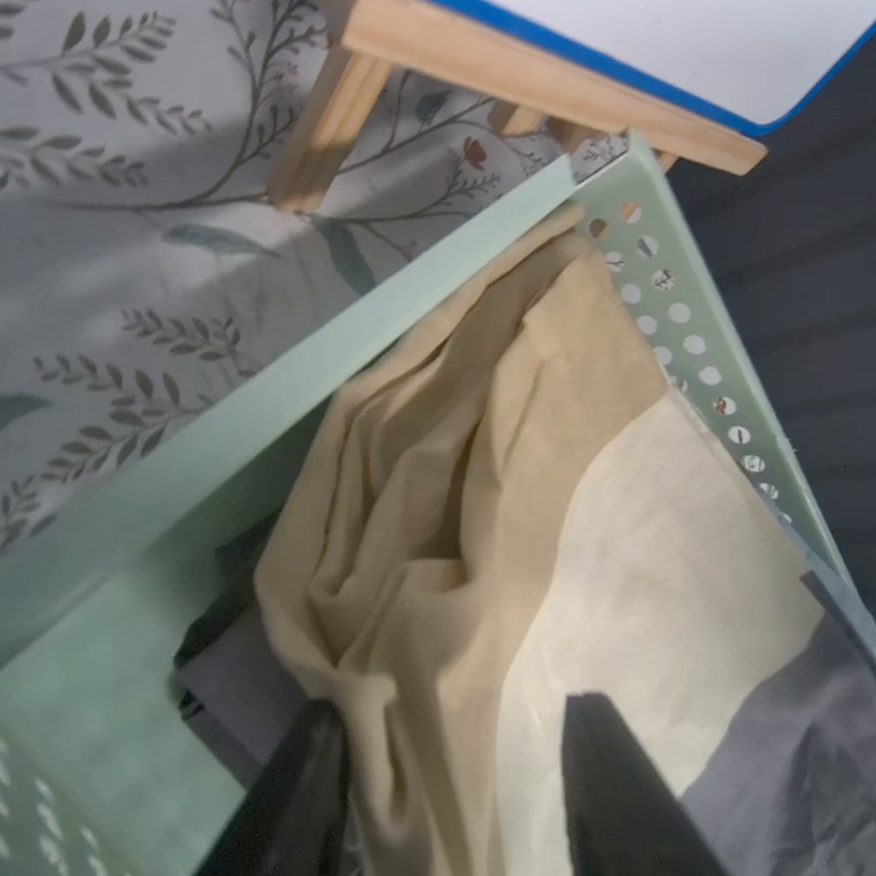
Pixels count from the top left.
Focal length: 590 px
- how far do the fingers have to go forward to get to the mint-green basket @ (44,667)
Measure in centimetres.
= 3.8
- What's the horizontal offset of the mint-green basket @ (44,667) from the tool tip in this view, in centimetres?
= 10.0 to the left
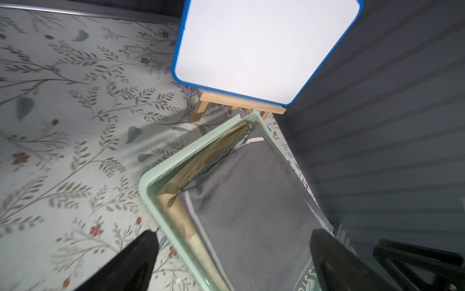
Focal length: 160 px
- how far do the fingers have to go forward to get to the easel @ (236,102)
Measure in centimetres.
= 23.9
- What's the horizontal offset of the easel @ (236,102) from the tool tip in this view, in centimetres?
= 0.8 to the right
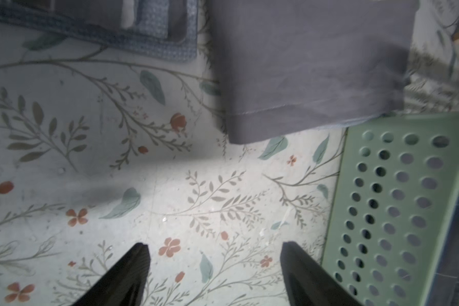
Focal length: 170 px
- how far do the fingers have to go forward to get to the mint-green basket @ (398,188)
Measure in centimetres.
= 5.6
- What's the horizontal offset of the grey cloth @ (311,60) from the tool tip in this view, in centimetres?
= 7.3 to the right
